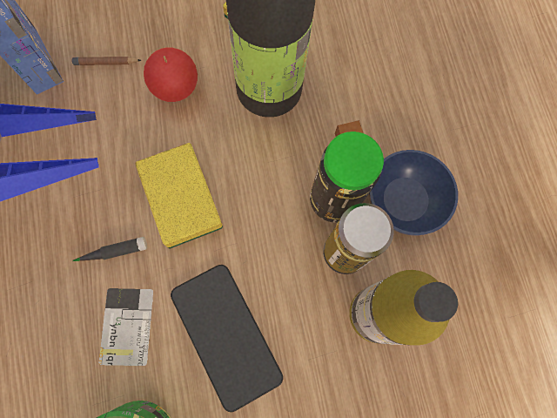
(1) please estimate depth for the can at [358, 238]
(Unit: centimeters) Digits only.
Solution: 45.3
(2) Estimate the distance between the camera and the sponge at [178, 195]. (Unit: centimeters) Digits only.
Solution: 56.8
(3) Which one is closer to the lens, the phone at [226, 338] or the pen at [104, 60], in this image?
Solution: phone
(4) Estimate the real-world distance between the can at [358, 238] and the pen at [104, 60]. (Unit: centimeters) Digits only.
Solution: 41.8
